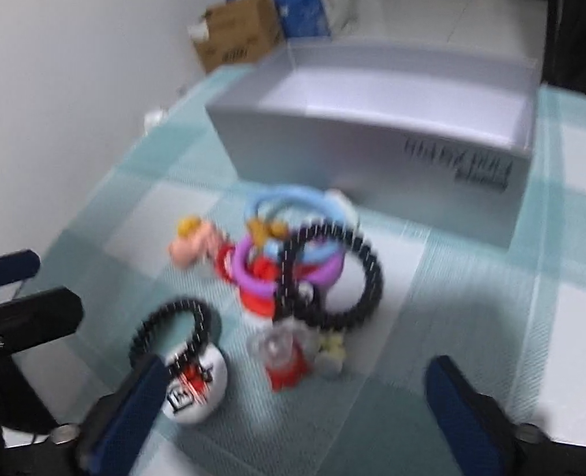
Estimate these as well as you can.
Prompt: The spot at (171, 281) is how far from the camera? Reply in plain English.
Response: Approximately 0.209 metres.

Prompt: Is the distance from the camera to the spot at (385, 5) smaller than the distance from the camera to the spot at (299, 303)?
Response: no

Prompt: i need the depth for the spot at (372, 153)
Reply in plain English.
Response: It's roughly 0.164 metres from the lens.

Prompt: camera to the spot at (488, 92) distance pls
Reply in plain English.
Response: Looks like 0.189 metres.

Prompt: I want to know how far the spot at (574, 397) is from the spot at (171, 281). Reply in plain English.
Response: Roughly 0.224 metres.

Prompt: What distance separates the spot at (574, 397) from the camera? Reply in plain English.
Response: The spot at (574, 397) sits about 0.104 metres away.

